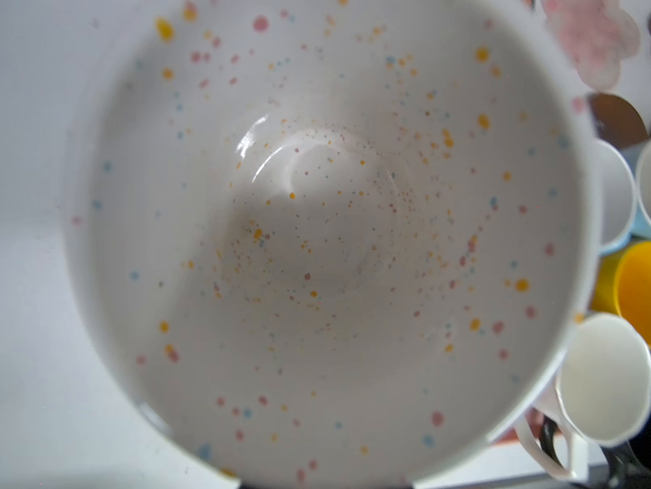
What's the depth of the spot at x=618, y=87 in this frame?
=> The spot at x=618, y=87 has a depth from the camera of 36.0cm.
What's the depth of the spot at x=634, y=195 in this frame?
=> The spot at x=634, y=195 has a depth from the camera of 21.8cm.
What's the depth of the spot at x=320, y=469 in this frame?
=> The spot at x=320, y=469 has a depth from the camera of 6.2cm.
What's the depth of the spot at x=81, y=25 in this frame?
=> The spot at x=81, y=25 has a depth from the camera of 25.5cm.
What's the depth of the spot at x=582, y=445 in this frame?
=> The spot at x=582, y=445 has a depth from the camera of 20.0cm.
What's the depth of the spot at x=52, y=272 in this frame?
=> The spot at x=52, y=272 has a depth from the camera of 24.1cm.
